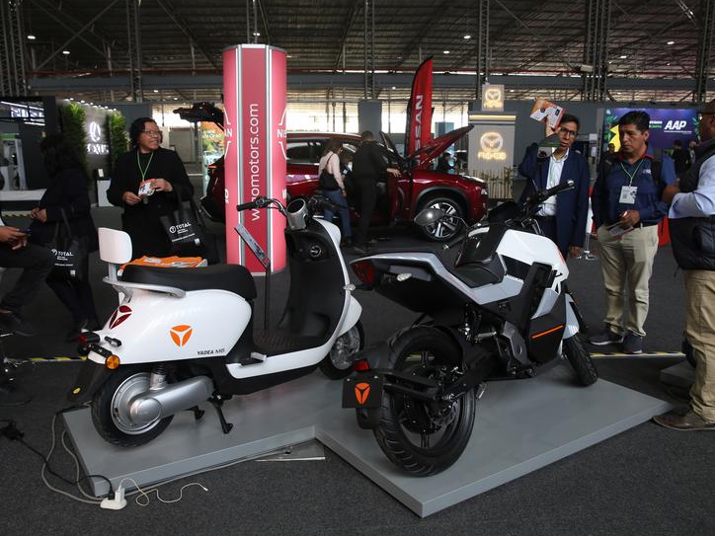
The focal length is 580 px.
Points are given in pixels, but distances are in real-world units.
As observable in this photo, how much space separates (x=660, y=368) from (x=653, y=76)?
26259 millimetres

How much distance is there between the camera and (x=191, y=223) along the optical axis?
12.3ft

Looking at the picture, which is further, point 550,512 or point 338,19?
point 338,19

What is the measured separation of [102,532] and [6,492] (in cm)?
54

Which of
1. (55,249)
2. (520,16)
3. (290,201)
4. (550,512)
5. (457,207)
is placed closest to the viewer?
(550,512)

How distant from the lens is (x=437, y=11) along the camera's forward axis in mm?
17022

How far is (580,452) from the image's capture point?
253 cm

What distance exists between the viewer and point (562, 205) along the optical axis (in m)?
3.76

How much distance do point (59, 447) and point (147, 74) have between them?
18.4 meters

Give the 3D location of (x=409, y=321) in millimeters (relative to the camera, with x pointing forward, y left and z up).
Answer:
(4587, -407, -419)

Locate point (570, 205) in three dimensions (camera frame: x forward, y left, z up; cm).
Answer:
(376, -136, 40)

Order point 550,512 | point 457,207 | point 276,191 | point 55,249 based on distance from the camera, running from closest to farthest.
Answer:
point 550,512 → point 55,249 → point 276,191 → point 457,207

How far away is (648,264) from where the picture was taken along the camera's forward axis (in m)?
3.66

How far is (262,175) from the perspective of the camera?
5.85m

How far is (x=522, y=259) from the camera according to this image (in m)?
2.67

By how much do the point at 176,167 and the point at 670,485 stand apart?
129 inches

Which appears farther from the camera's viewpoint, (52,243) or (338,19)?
(338,19)

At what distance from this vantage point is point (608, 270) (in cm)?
387

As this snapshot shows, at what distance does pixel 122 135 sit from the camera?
1496 centimetres

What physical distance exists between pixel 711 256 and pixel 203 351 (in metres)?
2.24

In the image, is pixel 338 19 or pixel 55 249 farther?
pixel 338 19

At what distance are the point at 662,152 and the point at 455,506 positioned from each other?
8.30 feet

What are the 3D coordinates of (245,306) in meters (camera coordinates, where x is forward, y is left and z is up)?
(2.53, 0.49, -0.17)
